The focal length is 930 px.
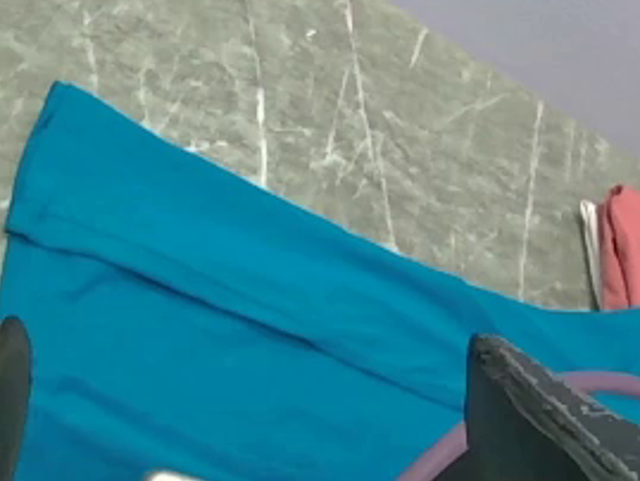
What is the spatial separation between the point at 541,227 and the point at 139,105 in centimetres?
38.0

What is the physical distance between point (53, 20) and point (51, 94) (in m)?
0.061

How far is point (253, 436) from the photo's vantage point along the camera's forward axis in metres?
0.508

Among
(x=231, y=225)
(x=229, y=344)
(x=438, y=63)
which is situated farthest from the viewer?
(x=438, y=63)

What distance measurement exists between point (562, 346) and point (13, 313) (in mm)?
420

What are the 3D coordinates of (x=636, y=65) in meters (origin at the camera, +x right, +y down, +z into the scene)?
(0.287, -0.159, 0.857)

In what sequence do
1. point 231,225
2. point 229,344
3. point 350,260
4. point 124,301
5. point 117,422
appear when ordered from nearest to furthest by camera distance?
point 117,422 → point 124,301 → point 229,344 → point 231,225 → point 350,260

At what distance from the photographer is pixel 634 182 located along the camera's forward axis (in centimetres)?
93.8

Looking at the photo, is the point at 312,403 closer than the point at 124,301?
No

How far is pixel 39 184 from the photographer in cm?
48.8

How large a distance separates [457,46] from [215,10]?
0.893 feet

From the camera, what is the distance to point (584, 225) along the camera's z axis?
0.835 m

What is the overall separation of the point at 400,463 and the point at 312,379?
0.254 ft

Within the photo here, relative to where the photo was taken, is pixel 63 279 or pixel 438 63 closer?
pixel 63 279

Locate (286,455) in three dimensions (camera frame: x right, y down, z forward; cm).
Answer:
(-1.9, 11.9, 51.7)

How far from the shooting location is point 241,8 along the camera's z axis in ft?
2.194

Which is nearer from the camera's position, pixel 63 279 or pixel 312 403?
pixel 63 279

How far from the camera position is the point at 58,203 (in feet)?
1.608

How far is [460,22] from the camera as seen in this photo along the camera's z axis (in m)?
0.820

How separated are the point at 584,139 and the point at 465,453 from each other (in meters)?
0.673

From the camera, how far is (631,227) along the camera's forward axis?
789mm

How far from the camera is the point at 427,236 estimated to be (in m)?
0.687

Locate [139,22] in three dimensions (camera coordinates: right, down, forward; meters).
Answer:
(-0.117, -0.141, 0.597)
